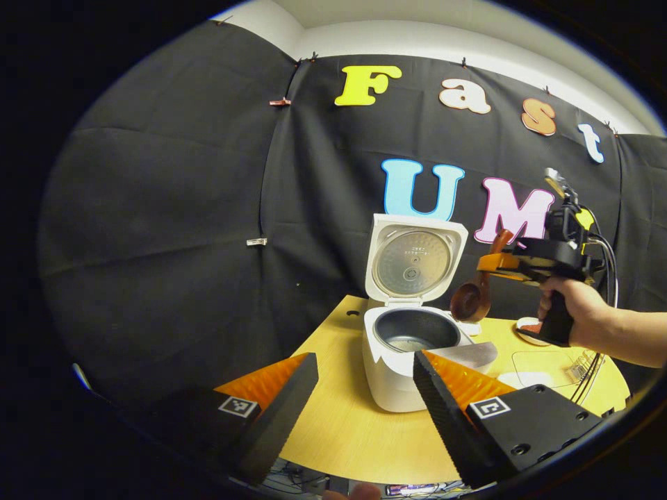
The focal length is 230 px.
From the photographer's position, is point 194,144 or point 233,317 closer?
point 194,144

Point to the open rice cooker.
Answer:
(406, 347)

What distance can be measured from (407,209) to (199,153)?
80.3 centimetres

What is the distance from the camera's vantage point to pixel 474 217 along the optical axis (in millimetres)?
738

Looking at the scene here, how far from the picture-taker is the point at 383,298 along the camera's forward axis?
0.552m

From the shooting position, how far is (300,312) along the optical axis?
103.6cm

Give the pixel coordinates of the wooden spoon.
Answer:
(477, 288)

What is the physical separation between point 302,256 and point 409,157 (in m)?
0.647

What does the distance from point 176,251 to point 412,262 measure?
717mm

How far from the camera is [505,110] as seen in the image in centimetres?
55.8

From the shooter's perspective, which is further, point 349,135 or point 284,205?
point 284,205

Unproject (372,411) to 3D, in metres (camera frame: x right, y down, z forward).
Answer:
(0.067, 0.382, 0.341)

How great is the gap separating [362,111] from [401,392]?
1.038m

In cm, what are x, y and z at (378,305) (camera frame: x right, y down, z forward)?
(12.6, 18.3, 60.8)

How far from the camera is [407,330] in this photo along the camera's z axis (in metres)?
0.544

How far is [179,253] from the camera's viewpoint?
61.0 centimetres

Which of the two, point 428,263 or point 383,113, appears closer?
point 428,263

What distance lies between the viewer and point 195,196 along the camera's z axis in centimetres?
62.6

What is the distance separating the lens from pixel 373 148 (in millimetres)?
787
